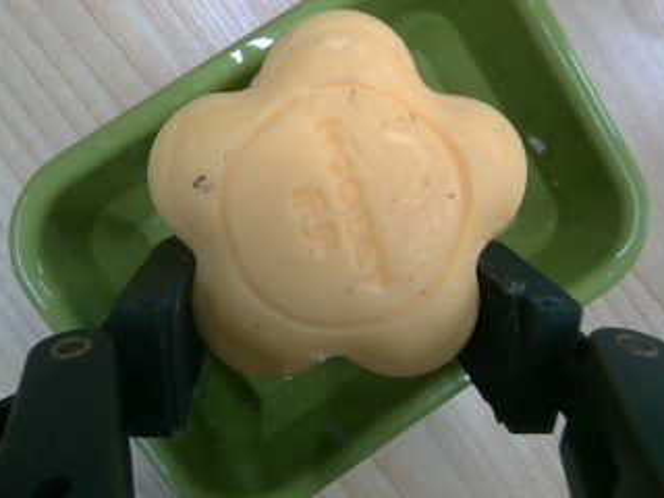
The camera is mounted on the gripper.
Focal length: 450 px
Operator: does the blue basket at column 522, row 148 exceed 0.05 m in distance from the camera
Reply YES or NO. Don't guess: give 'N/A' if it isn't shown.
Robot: N/A
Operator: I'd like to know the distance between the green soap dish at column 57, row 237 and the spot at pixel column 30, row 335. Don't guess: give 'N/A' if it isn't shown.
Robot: About 0.049 m
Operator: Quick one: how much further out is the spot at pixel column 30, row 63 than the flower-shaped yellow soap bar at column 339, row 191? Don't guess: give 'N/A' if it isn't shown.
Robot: About 0.050 m
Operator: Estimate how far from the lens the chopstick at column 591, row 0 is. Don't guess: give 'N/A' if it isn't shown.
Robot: N/A
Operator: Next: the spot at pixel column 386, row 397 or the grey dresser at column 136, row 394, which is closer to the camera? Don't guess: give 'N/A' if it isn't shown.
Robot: N/A
